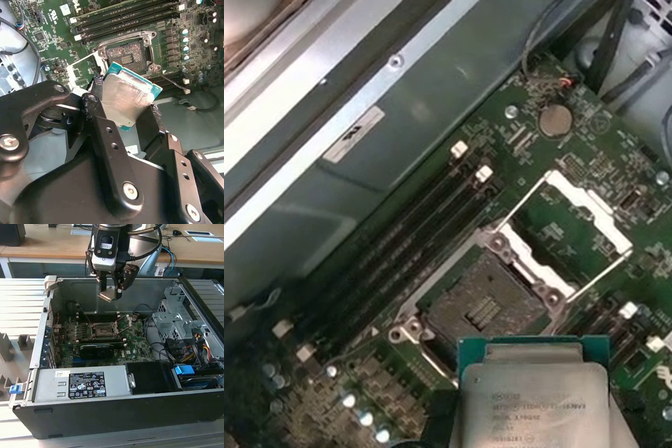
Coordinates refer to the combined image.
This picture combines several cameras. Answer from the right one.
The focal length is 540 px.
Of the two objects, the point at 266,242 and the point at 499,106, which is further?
the point at 499,106

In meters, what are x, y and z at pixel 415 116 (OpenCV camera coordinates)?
(-0.016, -0.053, 0.268)

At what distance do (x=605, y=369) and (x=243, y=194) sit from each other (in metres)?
0.131

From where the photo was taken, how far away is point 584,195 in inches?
12.56

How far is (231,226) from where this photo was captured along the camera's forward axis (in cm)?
19.0

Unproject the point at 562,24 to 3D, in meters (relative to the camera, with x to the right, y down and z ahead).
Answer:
(0.072, -0.124, 0.326)

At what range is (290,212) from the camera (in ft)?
0.804

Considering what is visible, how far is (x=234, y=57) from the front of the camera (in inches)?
14.50

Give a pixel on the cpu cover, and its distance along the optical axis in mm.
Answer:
(565, 229), 321 mm

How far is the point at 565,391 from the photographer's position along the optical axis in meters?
0.155

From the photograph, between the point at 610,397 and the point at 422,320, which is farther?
the point at 422,320

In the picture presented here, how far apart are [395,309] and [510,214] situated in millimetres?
92

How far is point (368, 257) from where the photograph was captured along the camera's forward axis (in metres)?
0.335

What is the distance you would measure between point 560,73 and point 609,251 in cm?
11.3

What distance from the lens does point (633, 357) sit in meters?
0.299

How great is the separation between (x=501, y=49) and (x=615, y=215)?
0.119 meters

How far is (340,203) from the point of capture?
28.5 cm

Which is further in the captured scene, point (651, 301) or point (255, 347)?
point (255, 347)
